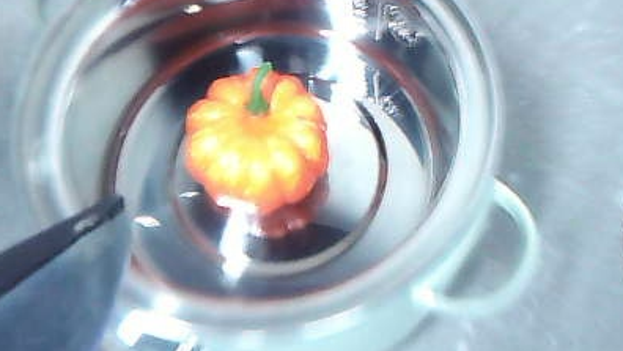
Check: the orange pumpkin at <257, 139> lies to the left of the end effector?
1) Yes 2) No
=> 1
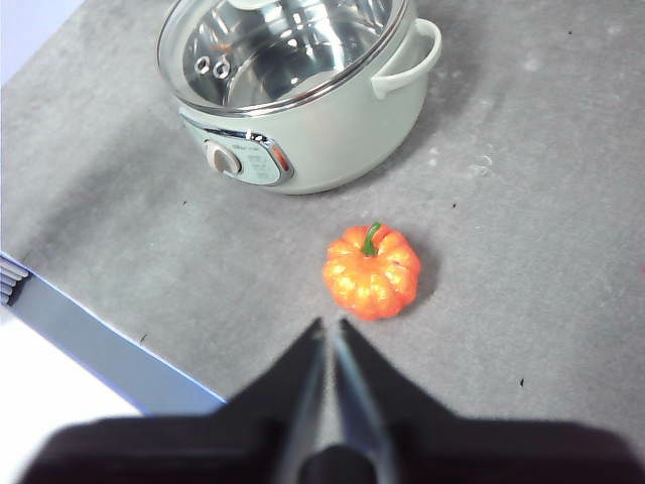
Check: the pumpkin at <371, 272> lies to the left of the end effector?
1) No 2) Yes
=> 1
